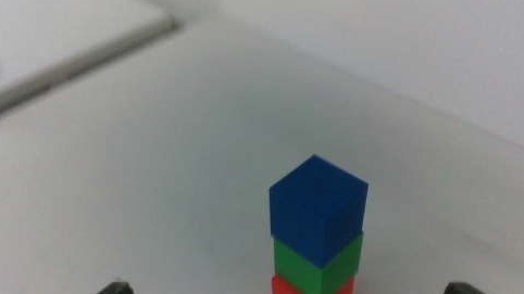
(1) Is the breadth of the blue cube @ (x=319, y=195) smaller than 1 inch?
Solution: no
(2) Taking depth into account, what's the distance between the blue cube @ (x=319, y=195) and the green cube @ (x=316, y=282)? Report lengths in inches.
Solution: The blue cube @ (x=319, y=195) and the green cube @ (x=316, y=282) sit about 2.7 inches from each other.
